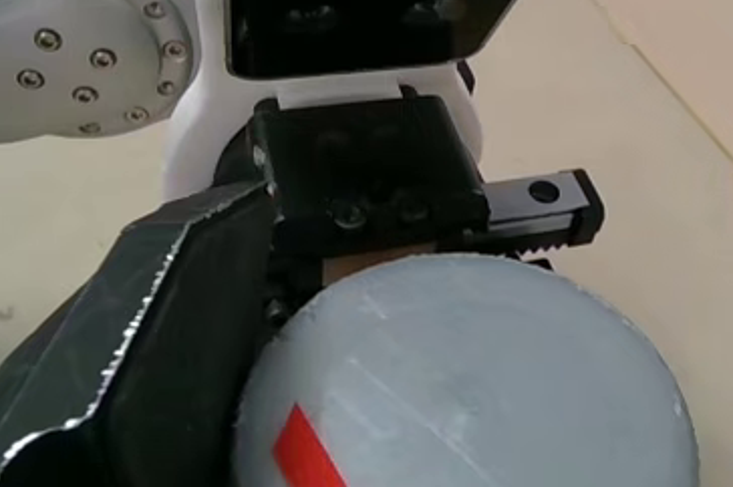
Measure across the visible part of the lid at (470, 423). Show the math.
Physical size ≈ 4.6 cm
Endpoints: (252, 376), (697, 472)
Size in the image = √((697 − 252)² + (472 − 376)²) = 455 px
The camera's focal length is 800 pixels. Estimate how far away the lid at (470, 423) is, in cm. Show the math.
Distance from the camera = focal length × physical size / size in the image = 800 × 4.6 / 455 = 8.1 cm
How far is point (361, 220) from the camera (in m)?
0.13
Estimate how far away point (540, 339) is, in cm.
8.5
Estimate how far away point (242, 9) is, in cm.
10.8
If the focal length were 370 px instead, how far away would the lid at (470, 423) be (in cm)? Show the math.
Distance from the camera = focal length × physical size / size in the image = 370 × 4.6 / 455 = 3.7 cm
